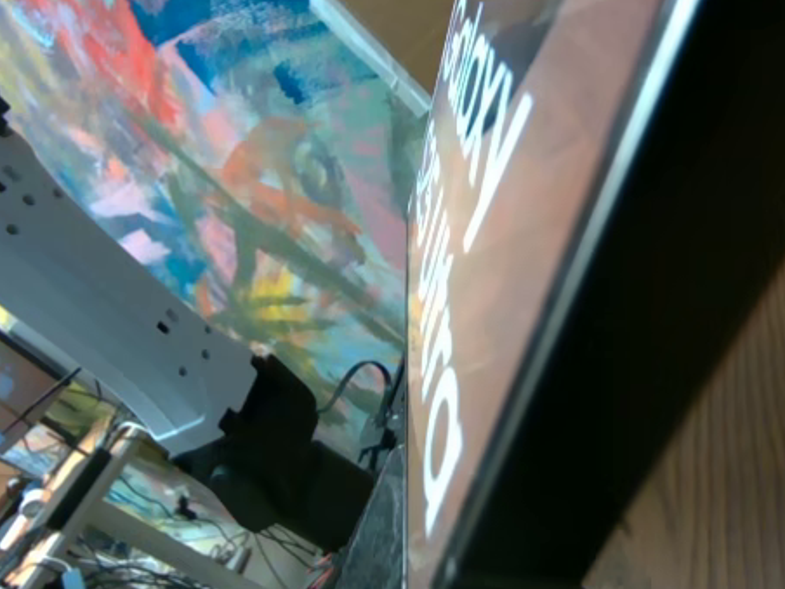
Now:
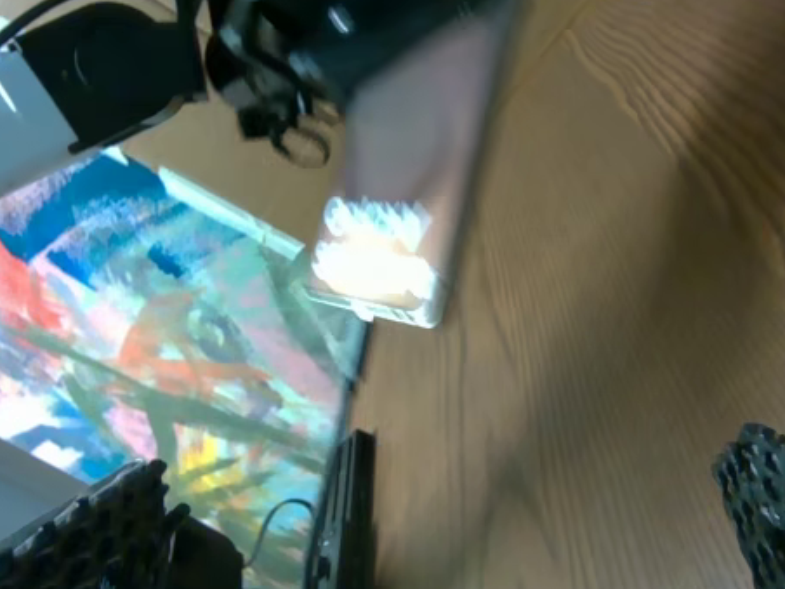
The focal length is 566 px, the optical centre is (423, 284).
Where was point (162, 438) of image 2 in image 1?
[243, 260]
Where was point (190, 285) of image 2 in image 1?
[307, 116]
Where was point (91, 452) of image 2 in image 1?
[177, 252]
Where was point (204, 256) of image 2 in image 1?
[329, 88]
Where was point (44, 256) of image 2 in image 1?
[173, 45]
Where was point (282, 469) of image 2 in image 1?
[346, 323]
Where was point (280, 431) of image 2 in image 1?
[354, 287]
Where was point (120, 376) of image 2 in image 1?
[219, 188]
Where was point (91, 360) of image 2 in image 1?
[195, 165]
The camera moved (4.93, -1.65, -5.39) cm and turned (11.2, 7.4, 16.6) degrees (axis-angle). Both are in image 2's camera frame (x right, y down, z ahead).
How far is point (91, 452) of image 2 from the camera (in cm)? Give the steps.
Same point in image 1: (177, 252)
Lens distortion: small
With the camera's turn undone = (177, 252) rotated by (-11.2, -7.4, -16.6) degrees = (97, 453)
Disparity in x = 97 − 91 = 6 px, too small to triangulate
Estimated depth ≈ 121.2 cm
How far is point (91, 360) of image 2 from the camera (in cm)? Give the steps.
Same point in image 1: (195, 165)
Lens distortion: small
With the camera's turn undone = (195, 165) rotated by (-11.2, -7.4, -16.6) degrees = (98, 356)
Disparity in x = 98 − 91 = 7 px, too small to triangulate
Estimated depth ≈ 105.1 cm
